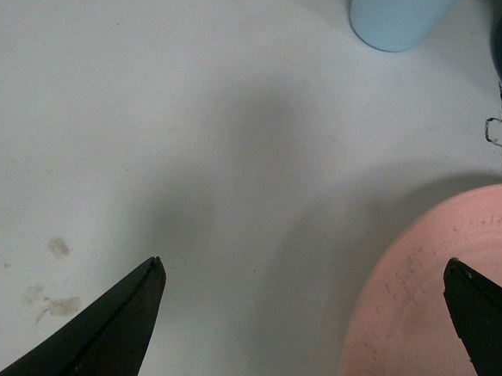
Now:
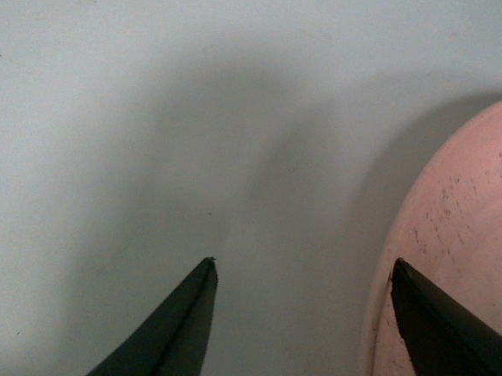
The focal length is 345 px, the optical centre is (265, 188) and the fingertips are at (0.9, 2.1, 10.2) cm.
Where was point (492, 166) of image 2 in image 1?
[449, 237]
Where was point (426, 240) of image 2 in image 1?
[396, 291]
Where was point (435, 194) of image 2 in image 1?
[402, 260]
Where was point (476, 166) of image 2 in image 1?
[435, 238]
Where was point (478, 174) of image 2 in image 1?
[437, 243]
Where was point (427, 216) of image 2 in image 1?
[396, 275]
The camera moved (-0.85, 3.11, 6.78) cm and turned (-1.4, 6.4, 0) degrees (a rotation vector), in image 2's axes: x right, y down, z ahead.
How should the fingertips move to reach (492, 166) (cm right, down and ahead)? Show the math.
In image 1: (449, 237)
Lens distortion: small
Corrected for the turn = (449, 237) rotated by (1.4, -6.4, 0) degrees = (402, 226)
Parallax in x = 402 - 492 = -90 px
Pixels from centre = 402 - 265 = 137 px
Depth = (focal length * move right - pixels from centre * move ahead) / parallax = (345 * (-0.85) - 137 * 6.78) / (-90) = (-293.25 - 928.86) / (-90) = -1222.11 / (-90) = 13.6 cm
Right of the camera: about 9.1 cm
Down from the camera: about -0.9 cm
Offset = (right, down, depth) - fingertips = (9.1, -0.9, 13.6) - (0.9, 2.1, 10.2) = (8.2, -3.0, 3.4) cm
Between the fingers? no
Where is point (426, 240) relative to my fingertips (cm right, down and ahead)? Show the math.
In image 1: (396, 291)
Lens distortion: small
Corrected for the turn = (396, 291) rotated by (1.4, -6.4, 0) degrees = (353, 278)
Parallax in x = 353 - 426 = -73 px
Pixels from centre = 353 - 265 = 88 px
Depth = (focal length * move right - pixels from centre * move ahead) / parallax = (345 * (-0.85) - 88 * 6.78) / (-73) = (-293.25 - 596.64) / (-73) = -889.89 / (-73) = 12.2 cm
Right of the camera = (x - centre x) * depth / focal length = (426 - 265) * 12.2 / 345 = 5.7 cm
Down from the camera = (y - centre y) * depth / focal length = (240 - 188) * 12.2 / 345 = 1.8 cm
Offset = (right, down, depth) - fingertips = (5.7, 1.8, 12.2) - (0.9, 2.1, 10.2) = (4.8, -0.3, 2.0) cm
Between the fingers? no
